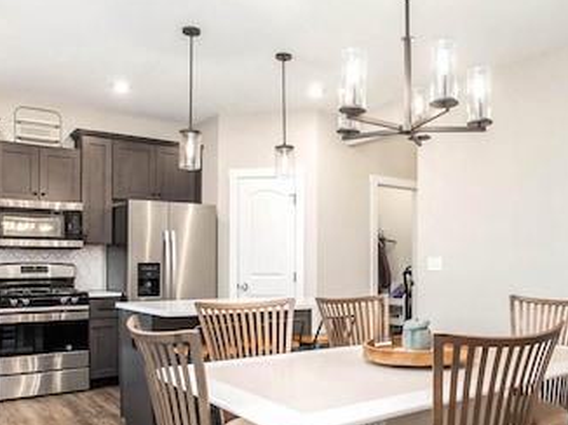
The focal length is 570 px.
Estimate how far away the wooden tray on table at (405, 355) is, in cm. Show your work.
Edge pixels: (362, 350), (452, 354)
Physical size ≈ 32.7 cm
Size in pixels = √((452 − 362)² + (354 − 350)²) = 90 px
Distance from the camera = focal length × physical size / size in pixels = 570 × 32.7 / 90 = 207.1 cm
